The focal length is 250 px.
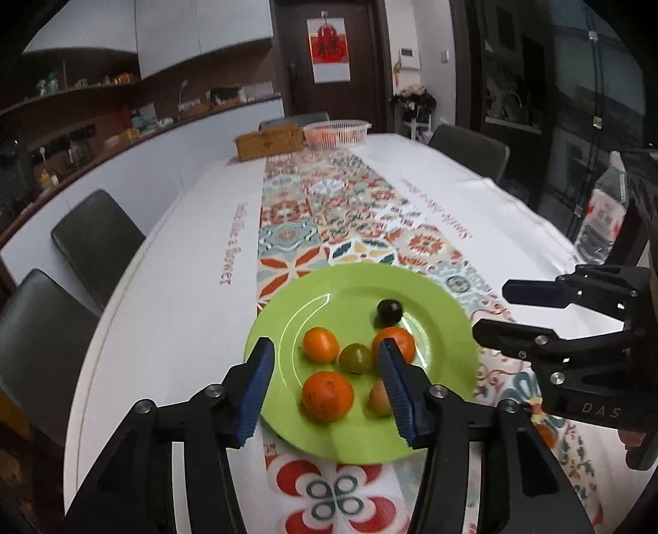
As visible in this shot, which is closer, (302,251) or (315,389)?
(315,389)

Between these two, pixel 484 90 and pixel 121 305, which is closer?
pixel 121 305

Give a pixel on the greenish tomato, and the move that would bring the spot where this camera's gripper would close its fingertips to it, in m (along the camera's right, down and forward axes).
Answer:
(356, 358), offset (0.025, 0.031, 0.071)

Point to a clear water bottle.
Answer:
(603, 222)

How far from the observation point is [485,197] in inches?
18.31

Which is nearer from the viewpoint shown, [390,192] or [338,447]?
[338,447]

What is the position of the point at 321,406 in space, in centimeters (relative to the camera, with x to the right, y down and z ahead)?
(-0.3, 9.1, 16.5)

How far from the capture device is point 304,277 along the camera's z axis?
0.289m

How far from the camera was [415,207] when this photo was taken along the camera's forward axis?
0.438 meters

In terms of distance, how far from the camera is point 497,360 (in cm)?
20.1

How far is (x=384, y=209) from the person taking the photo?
0.438 metres

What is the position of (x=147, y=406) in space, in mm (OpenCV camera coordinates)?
(-64, 45, 64)

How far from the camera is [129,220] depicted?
0.801m

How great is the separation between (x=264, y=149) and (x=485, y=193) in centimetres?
74.3

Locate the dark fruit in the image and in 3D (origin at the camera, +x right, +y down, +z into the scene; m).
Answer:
(390,311), at (0.061, 0.031, 0.235)

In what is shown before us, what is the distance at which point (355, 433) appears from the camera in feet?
0.537

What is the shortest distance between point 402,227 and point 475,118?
1776 millimetres

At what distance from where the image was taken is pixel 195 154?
1.519m

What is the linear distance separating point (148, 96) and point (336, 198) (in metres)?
2.135

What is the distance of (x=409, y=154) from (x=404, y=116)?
144.2cm
